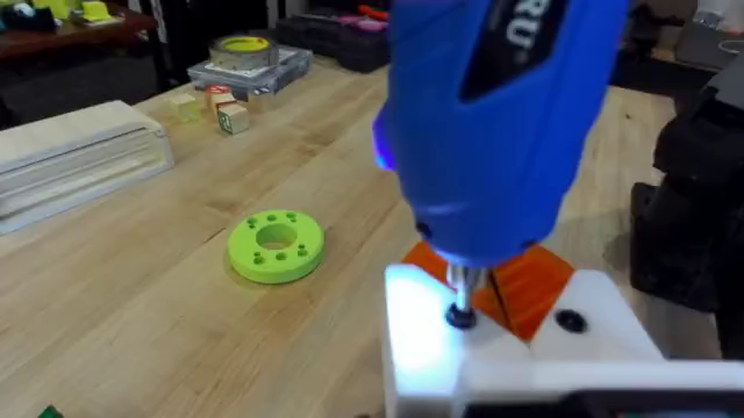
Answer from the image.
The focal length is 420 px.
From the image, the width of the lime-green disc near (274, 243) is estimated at 8.5 cm.
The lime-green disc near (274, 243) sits 41.4 cm from the camera.
